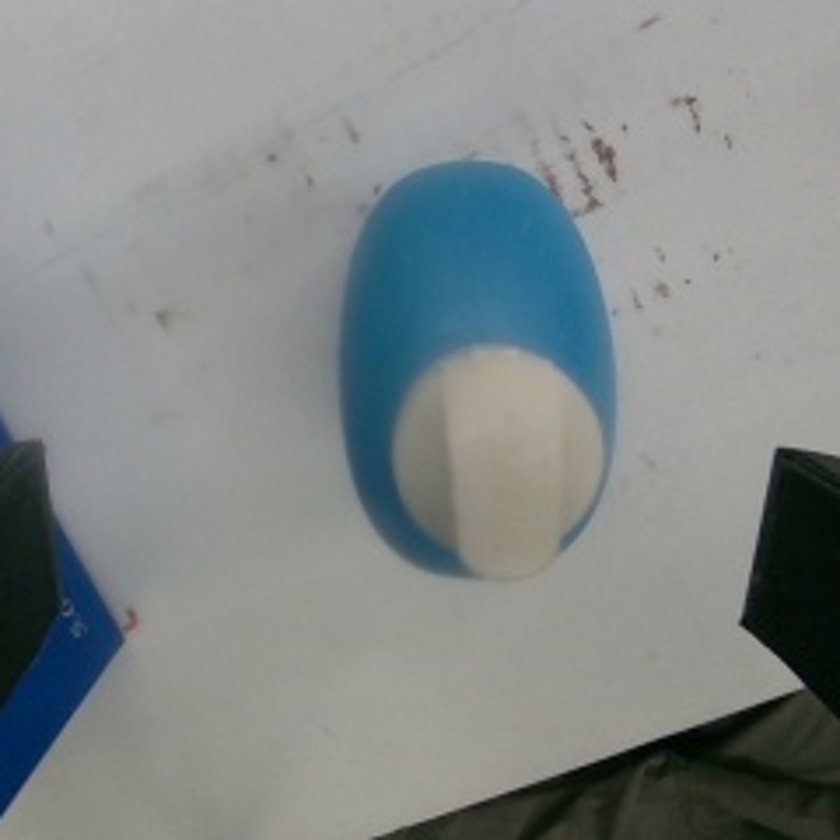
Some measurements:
> Does the white cap near x=498, y=439 measure wider than 20 mm?
Yep.
> Express, in the camera's frame, the shift needed to bring the blue bottle near x=477, y=365 to the location of the white cap near x=498, y=439: left/right, up/down, forward/back. In millimeters, please.
Right by 2 mm; down by 11 mm; back by 6 mm.
